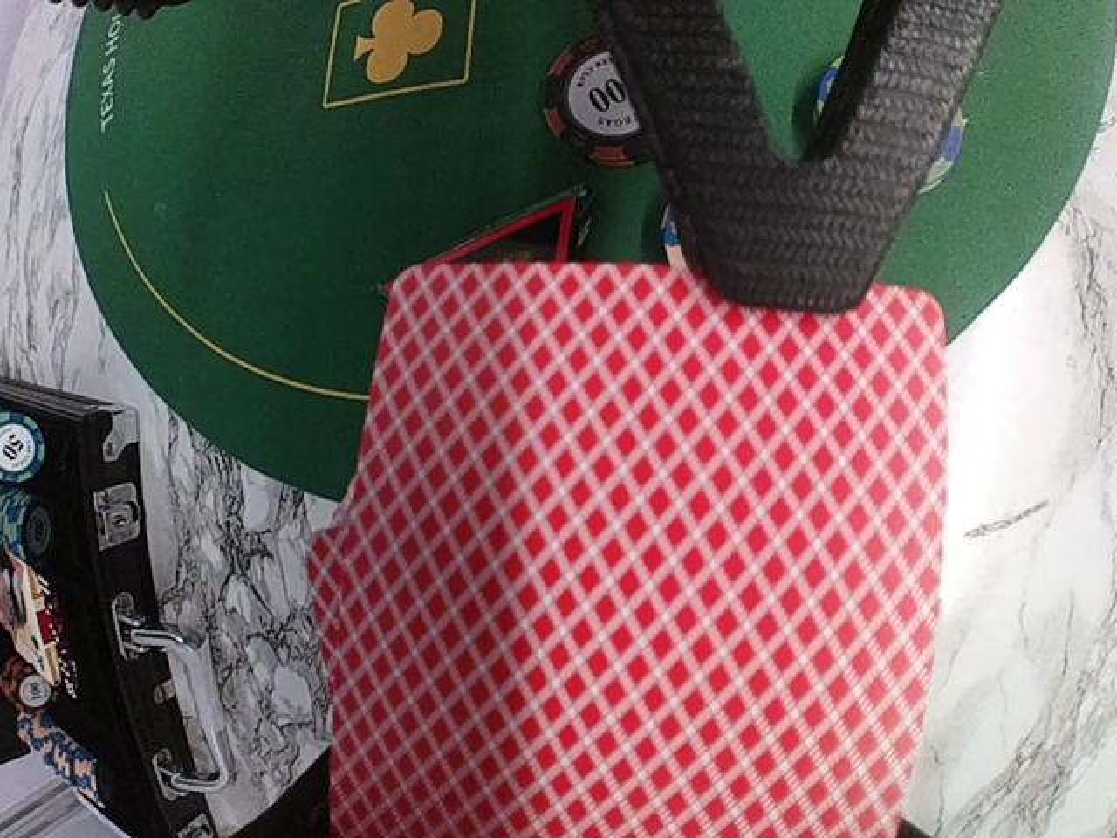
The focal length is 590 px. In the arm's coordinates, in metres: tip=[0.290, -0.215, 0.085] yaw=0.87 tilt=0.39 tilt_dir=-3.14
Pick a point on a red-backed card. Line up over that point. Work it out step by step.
Red-backed card: pixel (625, 563)
Spot straight below the gripper: (642, 578)
Gap right in the image: about 0.013 m (measured parallel to the ground, though from here the point appears left of the landing spot)
Gap up in the image: about 0.045 m
Image right, in the arm's axes = (cos(yaw), sin(yaw)) = (cos(0.87), sin(0.87)) = (0.645, 0.764)
Image up, in the arm's axes = (-sin(yaw), cos(yaw)) = (-0.764, 0.645)
Move = gap right * image right + gap up * image up = 0.013 * (0.645, 0.764) + 0.045 * (-0.764, 0.645) = (-0.026, 0.039) m
New position = tip + move = (0.290, -0.215) + (-0.026, 0.039) = (0.264, -0.176) m
Distance to move = sqrt((-0.026)^2 + 0.039^2) = 0.047 m
Lined up to begin with (within 0.02 m)? 0.047 >= 0.02, so no
